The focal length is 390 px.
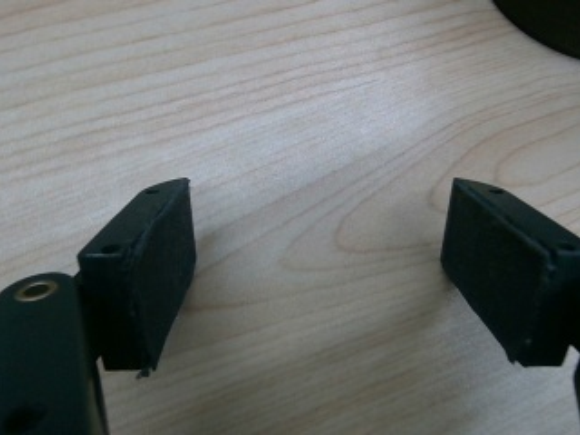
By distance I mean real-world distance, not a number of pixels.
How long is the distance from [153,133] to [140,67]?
0.025m

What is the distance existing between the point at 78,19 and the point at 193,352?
0.381 feet

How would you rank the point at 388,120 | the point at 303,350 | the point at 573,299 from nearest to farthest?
1. the point at 573,299
2. the point at 303,350
3. the point at 388,120

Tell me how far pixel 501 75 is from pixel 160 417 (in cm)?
14.0

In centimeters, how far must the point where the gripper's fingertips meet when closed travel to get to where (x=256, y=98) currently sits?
4.5

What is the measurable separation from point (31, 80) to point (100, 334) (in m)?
0.098

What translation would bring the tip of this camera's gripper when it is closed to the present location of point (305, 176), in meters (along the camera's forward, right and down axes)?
(0.001, -0.007, -0.014)

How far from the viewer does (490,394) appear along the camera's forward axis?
0.308ft

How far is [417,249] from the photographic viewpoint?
0.106 metres

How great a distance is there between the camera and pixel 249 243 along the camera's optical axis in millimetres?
106

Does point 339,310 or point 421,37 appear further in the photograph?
point 421,37

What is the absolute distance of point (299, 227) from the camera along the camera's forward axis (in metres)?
0.108

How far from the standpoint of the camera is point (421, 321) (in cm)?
9.9

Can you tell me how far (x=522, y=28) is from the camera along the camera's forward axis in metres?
0.131

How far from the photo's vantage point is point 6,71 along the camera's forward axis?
124 millimetres

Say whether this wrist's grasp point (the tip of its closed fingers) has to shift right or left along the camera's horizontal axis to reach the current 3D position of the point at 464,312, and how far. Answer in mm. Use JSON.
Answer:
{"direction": "right", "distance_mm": 34}

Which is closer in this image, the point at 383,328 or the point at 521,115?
the point at 383,328

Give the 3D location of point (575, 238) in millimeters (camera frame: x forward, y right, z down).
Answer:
(66, 48, 4)

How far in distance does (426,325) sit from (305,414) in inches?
1.46

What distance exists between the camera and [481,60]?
12.8 centimetres

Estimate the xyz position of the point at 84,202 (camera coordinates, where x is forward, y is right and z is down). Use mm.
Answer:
(109, -57, -4)

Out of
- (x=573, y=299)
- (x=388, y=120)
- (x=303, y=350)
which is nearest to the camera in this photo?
(x=573, y=299)

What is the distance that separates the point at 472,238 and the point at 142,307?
67 millimetres

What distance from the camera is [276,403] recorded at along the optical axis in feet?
0.304

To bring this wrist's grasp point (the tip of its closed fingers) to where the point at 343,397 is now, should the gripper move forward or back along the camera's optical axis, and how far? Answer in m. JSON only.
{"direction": "back", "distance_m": 0.018}

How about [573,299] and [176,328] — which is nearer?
[573,299]

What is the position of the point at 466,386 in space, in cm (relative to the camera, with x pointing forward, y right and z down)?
(9.4, 4.3, 4.1)
